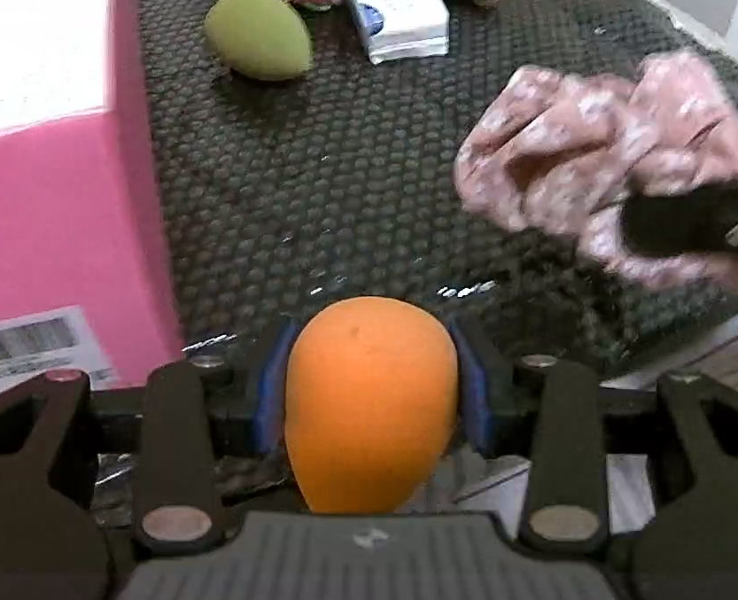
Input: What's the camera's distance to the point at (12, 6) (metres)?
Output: 0.327 m
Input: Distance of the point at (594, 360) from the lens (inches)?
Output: 8.3 in
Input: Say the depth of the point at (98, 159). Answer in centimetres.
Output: 11.7 cm
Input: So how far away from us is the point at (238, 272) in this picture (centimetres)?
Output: 23.1 cm
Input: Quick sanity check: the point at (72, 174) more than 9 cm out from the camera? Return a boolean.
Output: true
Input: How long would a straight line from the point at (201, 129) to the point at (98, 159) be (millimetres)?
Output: 168 mm
